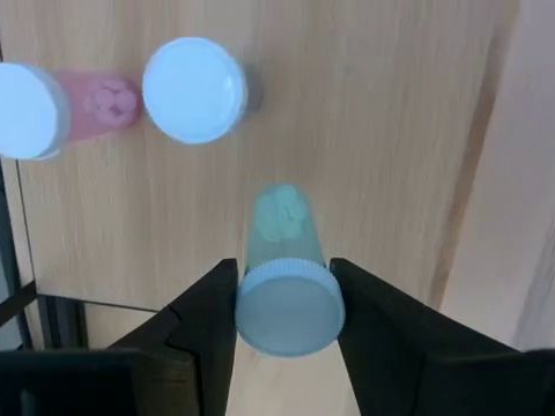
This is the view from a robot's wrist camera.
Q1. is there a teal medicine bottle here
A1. yes

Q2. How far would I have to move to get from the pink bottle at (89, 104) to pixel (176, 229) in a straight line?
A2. 7.1 cm

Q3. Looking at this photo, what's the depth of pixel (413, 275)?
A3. 17.4 cm

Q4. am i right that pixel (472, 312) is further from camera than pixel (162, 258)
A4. yes

